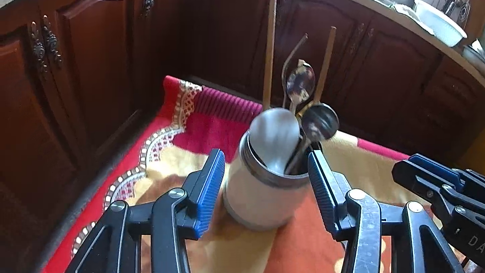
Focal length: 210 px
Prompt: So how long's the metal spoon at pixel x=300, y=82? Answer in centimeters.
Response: approx. 4.3 cm

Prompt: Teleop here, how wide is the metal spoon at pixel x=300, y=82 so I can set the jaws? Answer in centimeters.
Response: approx. 3.0 cm

